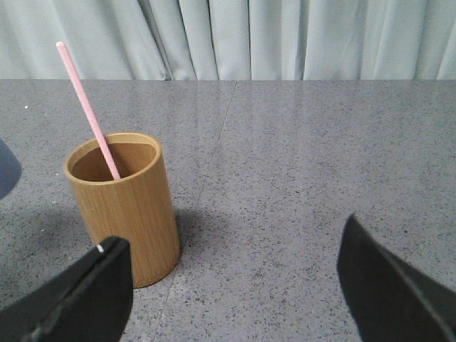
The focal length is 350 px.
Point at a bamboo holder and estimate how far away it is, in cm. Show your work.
Pixel: (130, 208)
Edge pixels: (85, 225), (169, 193)
Span in pixels = √((169 − 85)² + (225 − 193)²) = 90 px
Physical span ≈ 7.8 cm
Depth = focal length × physical span ÷ span in pixels = 350 × 7.8 ÷ 90 = 30.3 cm
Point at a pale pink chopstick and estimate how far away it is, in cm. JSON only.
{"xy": [62, 49], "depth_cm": 30.5}
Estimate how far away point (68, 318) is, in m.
0.076
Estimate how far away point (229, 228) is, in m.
0.402
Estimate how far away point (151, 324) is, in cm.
31.3
